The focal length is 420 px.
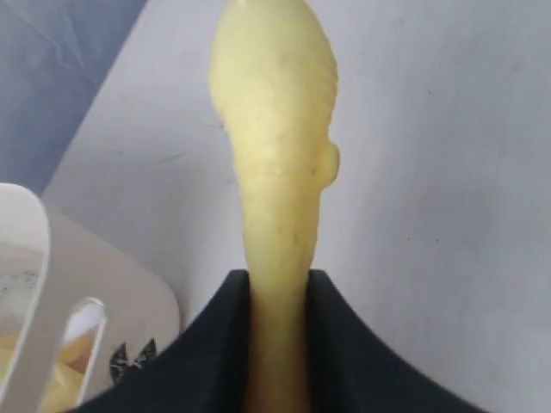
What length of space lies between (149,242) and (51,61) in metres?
0.302

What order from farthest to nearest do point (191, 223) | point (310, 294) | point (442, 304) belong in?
point (191, 223), point (442, 304), point (310, 294)

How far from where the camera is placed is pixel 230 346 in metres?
0.080

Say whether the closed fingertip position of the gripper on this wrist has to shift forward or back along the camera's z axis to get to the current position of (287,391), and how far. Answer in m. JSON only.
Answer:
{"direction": "back", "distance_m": 0.019}

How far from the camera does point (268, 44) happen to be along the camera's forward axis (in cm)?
10.5

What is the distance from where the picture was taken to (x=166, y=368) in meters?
0.071

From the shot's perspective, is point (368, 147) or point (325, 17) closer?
point (368, 147)

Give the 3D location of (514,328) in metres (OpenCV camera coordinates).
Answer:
(0.139, 0.082, 0.249)

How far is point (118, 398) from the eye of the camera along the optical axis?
0.061m

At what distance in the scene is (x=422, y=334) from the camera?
0.264 metres

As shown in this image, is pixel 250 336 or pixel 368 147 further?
pixel 368 147

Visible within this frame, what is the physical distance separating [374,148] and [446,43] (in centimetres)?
11.1

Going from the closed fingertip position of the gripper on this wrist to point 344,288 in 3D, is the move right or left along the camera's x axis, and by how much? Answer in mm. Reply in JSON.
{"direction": "right", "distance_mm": 46}

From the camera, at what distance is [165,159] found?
1.327ft

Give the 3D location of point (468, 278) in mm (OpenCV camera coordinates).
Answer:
(122, 57, 269)

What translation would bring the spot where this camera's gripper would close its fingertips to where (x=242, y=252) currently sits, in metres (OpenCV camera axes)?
(-0.027, 0.019, 0.211)

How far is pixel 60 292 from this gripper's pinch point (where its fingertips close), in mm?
129

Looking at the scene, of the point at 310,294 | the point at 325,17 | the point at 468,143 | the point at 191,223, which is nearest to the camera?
the point at 310,294

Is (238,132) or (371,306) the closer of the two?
(238,132)

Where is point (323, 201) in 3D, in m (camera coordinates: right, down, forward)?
(0.038, 0.011, 0.327)

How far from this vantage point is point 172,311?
30.2 centimetres

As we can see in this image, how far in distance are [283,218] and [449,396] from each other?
2.19 inches

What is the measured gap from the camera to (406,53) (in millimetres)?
362

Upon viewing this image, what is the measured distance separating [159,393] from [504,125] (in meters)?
0.312

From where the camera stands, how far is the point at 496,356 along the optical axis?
9.69 inches

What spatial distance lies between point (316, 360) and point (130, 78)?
0.452 meters

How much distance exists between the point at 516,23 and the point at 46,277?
0.370 metres
